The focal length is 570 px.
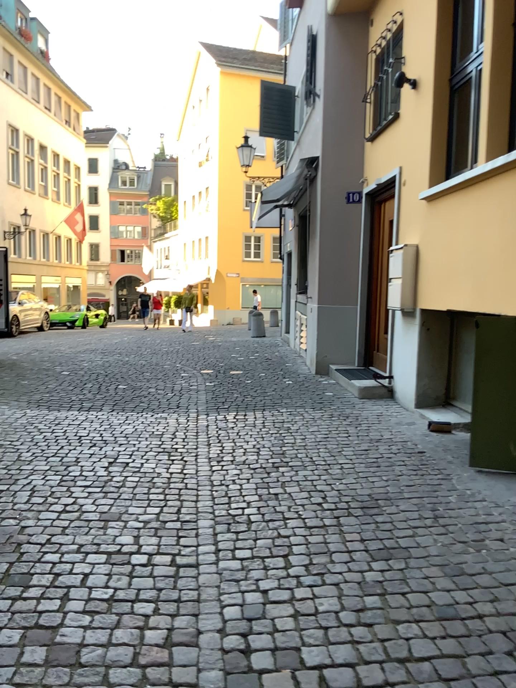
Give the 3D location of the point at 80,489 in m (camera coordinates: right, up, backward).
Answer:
(-1.07, -0.93, -3.46)

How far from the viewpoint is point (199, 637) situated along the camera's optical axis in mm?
2080

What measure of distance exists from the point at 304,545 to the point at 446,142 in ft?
11.1

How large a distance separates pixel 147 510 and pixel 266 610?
3.81ft

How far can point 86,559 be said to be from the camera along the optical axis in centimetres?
261

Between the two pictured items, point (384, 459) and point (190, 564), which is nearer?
point (190, 564)

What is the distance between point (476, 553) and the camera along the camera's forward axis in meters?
2.68

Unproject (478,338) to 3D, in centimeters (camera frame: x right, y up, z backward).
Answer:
(150, -1, -388)

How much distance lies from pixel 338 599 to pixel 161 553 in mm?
875

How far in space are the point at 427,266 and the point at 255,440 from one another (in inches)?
82.3

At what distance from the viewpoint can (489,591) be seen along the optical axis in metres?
2.36

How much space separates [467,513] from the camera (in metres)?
3.15

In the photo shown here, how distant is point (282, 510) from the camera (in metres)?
3.24

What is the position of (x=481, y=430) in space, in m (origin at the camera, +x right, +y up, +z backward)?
(1.52, -0.63, -3.86)

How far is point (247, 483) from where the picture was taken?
369cm

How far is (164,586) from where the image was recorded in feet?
7.91

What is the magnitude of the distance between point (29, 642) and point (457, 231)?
3.96 meters

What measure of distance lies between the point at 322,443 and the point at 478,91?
9.58ft

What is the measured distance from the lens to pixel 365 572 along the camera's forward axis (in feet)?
8.27
